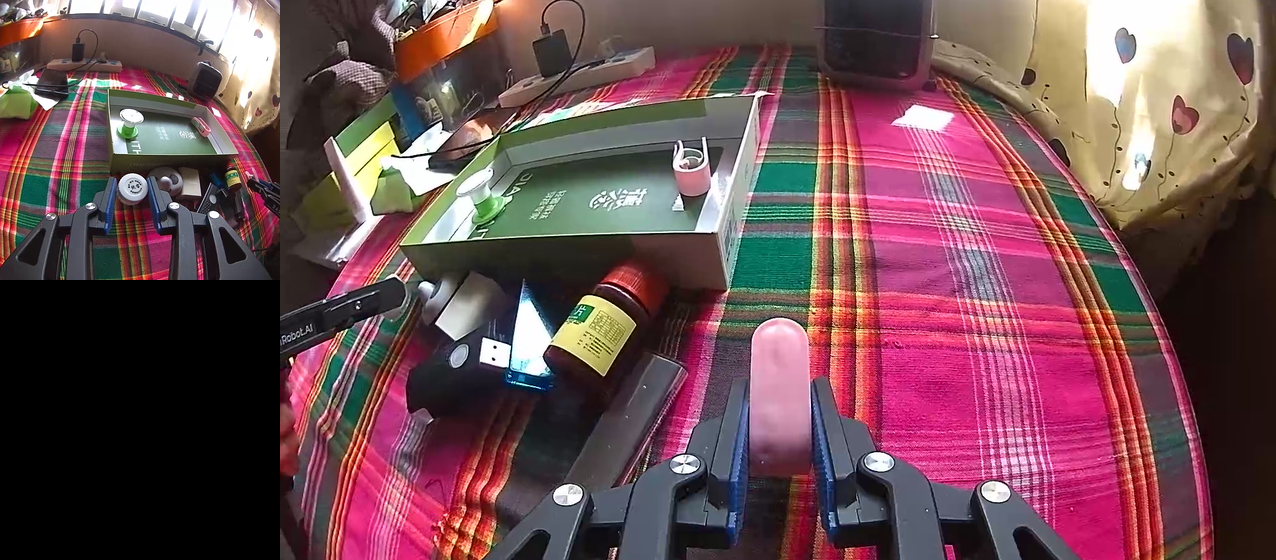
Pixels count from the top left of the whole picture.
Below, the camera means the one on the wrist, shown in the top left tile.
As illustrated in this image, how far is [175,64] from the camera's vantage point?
52.3cm

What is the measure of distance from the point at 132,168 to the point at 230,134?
13.48 inches

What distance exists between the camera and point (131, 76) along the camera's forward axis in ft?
1.30

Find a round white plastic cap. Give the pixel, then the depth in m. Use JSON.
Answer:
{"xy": [131, 189], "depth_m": 0.108}

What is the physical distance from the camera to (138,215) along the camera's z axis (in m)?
0.13

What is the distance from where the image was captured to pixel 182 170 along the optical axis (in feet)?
0.54

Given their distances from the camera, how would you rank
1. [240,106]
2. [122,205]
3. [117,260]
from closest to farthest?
[117,260] < [122,205] < [240,106]

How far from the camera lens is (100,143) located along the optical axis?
182 millimetres

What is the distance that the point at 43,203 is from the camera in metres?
0.10

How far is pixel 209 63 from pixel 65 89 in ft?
1.64

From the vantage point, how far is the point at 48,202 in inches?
4.18

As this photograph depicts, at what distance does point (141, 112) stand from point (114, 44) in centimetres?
38.6

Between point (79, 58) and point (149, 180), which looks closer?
point (149, 180)

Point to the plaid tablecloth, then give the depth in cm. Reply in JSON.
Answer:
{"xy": [23, 172], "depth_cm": 11.4}

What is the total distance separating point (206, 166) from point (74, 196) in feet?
0.67

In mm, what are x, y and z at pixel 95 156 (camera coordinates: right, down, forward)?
(-57, 21, 164)

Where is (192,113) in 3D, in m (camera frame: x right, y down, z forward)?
(0.130, -0.067, 0.306)

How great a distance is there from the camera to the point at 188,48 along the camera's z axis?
467mm

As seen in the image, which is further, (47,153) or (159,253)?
(47,153)
